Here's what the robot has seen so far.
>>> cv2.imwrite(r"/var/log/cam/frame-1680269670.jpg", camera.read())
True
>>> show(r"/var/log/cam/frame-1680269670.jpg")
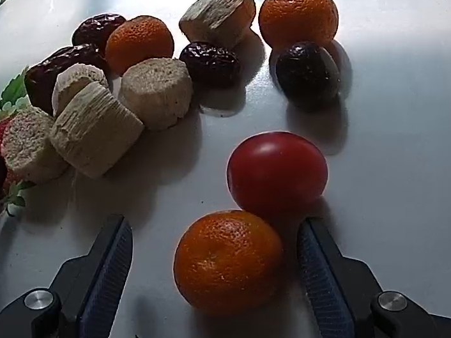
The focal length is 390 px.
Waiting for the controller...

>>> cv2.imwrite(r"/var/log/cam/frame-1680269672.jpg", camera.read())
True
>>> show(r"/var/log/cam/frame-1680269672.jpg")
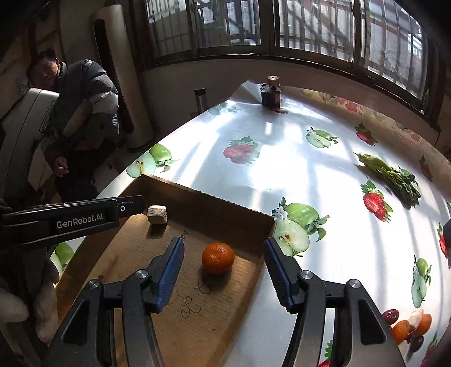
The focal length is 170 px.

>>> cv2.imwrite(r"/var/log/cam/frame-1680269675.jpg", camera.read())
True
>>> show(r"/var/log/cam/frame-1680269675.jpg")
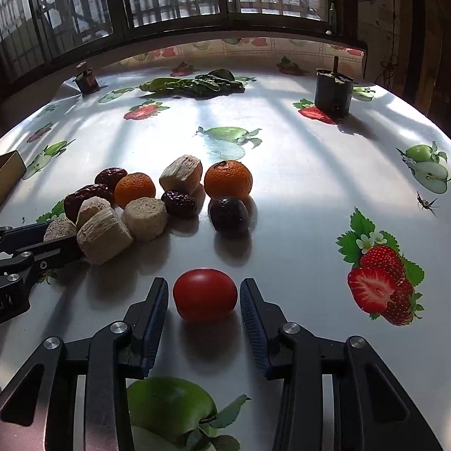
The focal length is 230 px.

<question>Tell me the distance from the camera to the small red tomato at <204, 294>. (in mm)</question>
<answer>approx. 103 millimeters</answer>
